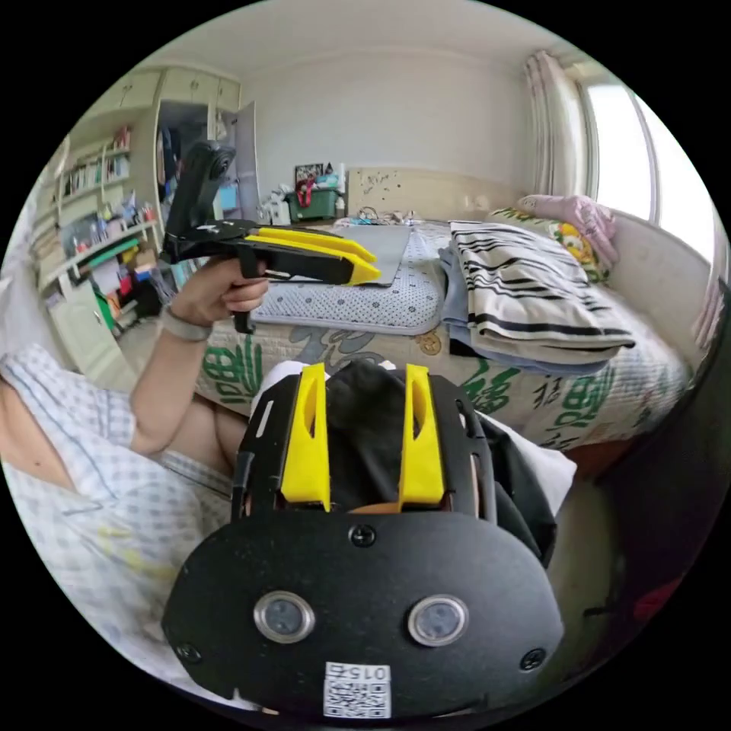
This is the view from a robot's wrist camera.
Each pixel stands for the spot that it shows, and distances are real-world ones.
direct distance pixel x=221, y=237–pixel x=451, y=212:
96.6 in.
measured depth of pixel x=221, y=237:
5.5 in.
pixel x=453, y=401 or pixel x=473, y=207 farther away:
Pixel x=473, y=207.
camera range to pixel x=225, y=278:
6.5 in.
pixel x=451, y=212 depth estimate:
69.9 in.
